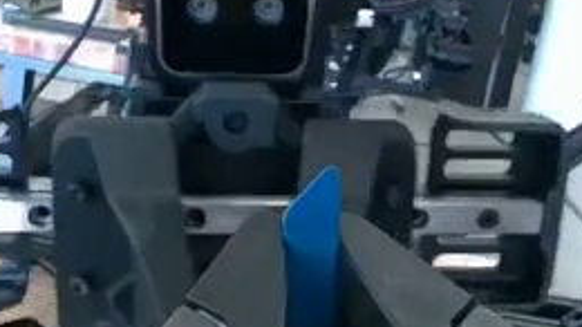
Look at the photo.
Given 10 cm, is the spot at (412, 287) nearer the camera than that? (Y/N)

Y

how far between the spot at (412, 287) and the small blue block at (312, 310)

1.7 cm

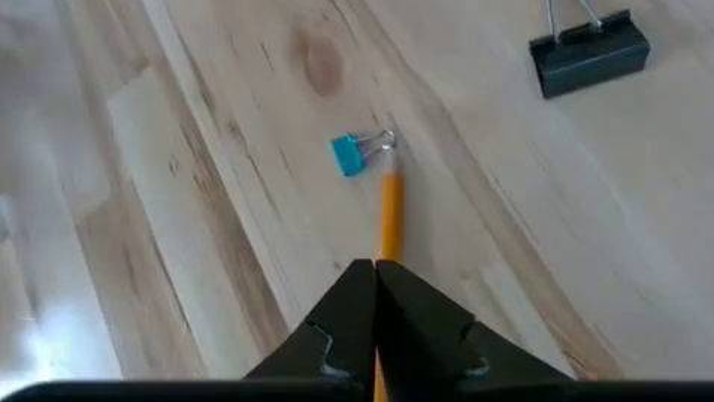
Given 39 cm, is the orange pencil at (387, 218) nearer the camera than that? (Y/N)

Y

how far between the spot at (684, 21) and the orange pencil at (387, 218)

12.1 cm

